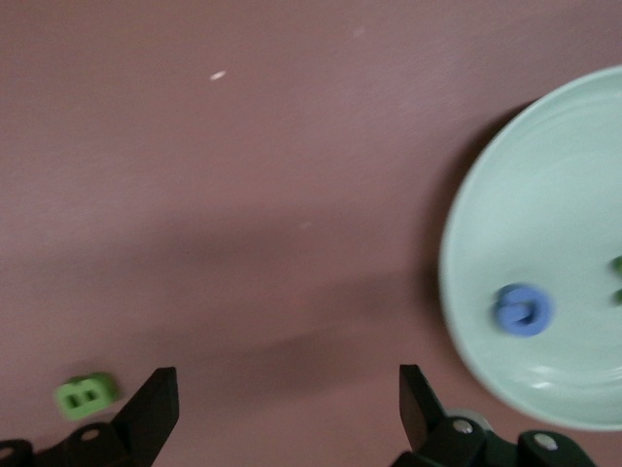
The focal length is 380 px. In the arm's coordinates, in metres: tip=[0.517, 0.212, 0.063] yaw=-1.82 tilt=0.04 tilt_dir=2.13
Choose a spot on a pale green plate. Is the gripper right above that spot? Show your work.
Pale green plate: pixel (536, 213)
Where the gripper would land: (297, 315)
Offset right in the picture ≈ 0.140 m
Offset up in the picture ≈ 0.062 m
Picture right, in the arm's axes = (cos(yaw), sin(yaw)) = (cos(-1.82), sin(-1.82)) = (-0.247, -0.969)
Picture up, in the arm's axes = (-sin(yaw), cos(yaw)) = (0.969, -0.247)
Move = offset right * picture right + offset up * picture up = 0.140 * (-0.247, -0.969) + 0.062 * (0.969, -0.247) = (0.025, -0.151) m
New position = tip + move = (0.517, 0.212) + (0.025, -0.151) = (0.542, 0.061) m
Distance to move = sqrt(0.025^2 + (-0.151)^2) = 0.153 m
Lined up (within 0.02 m)? 0.153 >= 0.02, so no
